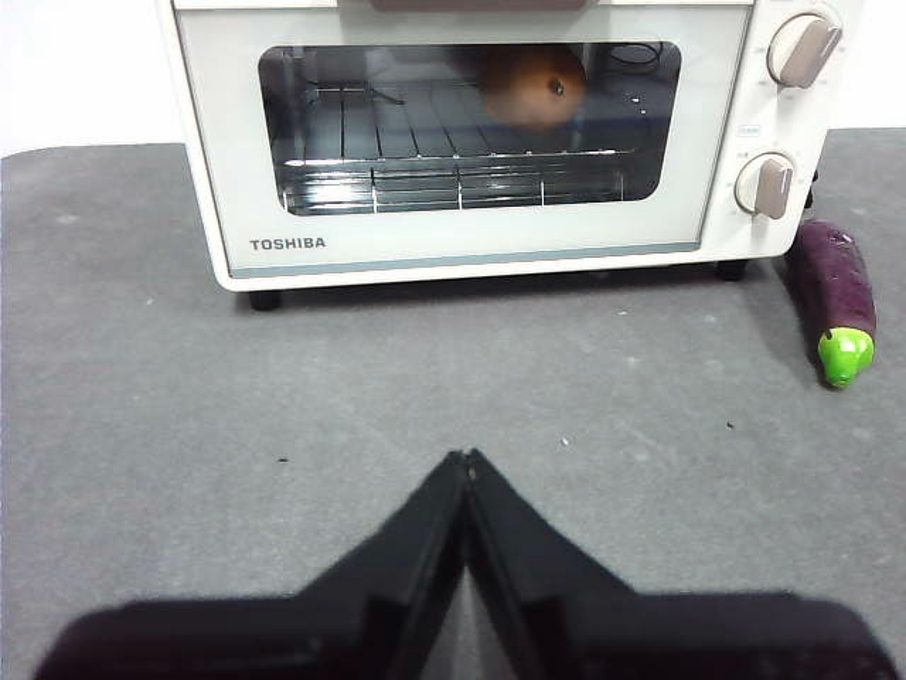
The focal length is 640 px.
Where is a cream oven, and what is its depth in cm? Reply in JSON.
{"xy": [480, 247], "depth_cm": 38.8}
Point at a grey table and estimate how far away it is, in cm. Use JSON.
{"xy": [211, 424], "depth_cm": 31.9}
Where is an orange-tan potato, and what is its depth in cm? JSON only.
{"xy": [532, 85], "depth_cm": 34.2}
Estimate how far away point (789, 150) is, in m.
0.378
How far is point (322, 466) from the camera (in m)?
0.295
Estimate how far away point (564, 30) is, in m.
0.326
